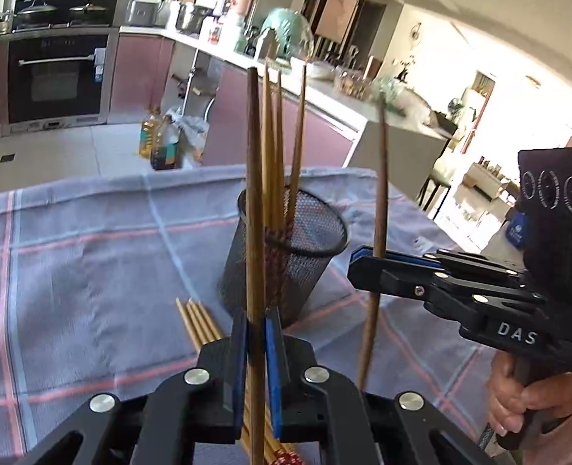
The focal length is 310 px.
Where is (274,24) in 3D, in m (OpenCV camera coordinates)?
(-0.033, -1.155, 1.428)

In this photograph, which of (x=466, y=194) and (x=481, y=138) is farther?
(x=481, y=138)

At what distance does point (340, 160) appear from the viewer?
0.837 meters

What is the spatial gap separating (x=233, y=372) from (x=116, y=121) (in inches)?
97.67

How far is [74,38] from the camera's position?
1375 millimetres

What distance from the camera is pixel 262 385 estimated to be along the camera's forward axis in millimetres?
111

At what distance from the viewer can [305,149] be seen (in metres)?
0.932

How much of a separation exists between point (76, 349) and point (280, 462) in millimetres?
164

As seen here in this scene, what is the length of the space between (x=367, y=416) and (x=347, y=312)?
24.3 centimetres

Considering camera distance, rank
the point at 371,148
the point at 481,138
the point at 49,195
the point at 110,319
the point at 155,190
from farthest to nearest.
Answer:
the point at 481,138, the point at 371,148, the point at 155,190, the point at 49,195, the point at 110,319

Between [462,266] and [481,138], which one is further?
[481,138]

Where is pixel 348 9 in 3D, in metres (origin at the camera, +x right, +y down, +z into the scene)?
(0.857, -2.747, 3.013)

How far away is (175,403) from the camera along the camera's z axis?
0.209 feet

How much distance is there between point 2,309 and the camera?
0.158m

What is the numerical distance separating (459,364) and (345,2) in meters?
3.995

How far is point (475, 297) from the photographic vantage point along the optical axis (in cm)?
11.6

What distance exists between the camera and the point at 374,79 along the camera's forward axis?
1.203 metres

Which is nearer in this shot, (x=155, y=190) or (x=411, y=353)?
(x=411, y=353)

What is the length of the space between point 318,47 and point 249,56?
2.604 meters

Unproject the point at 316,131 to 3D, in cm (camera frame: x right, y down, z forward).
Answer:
(9.5, -30.2, 88.7)

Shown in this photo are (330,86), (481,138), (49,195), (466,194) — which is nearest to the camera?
(49,195)

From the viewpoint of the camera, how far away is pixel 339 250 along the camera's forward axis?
0.214 metres

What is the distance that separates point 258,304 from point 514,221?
14.021 ft
